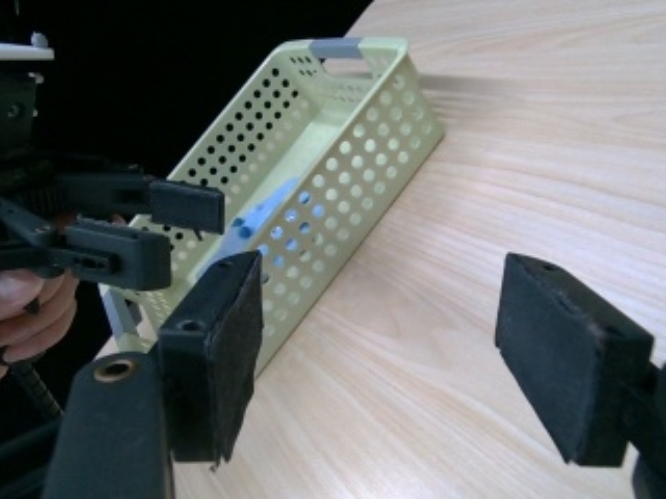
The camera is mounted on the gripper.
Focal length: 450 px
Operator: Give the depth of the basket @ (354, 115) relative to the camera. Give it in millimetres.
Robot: 300
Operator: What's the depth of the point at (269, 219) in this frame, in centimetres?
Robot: 29.5
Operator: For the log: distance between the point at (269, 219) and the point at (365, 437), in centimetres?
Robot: 14.6
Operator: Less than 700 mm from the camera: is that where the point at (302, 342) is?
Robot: yes
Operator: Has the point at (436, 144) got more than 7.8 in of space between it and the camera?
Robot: yes
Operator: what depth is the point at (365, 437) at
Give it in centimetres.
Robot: 26.4
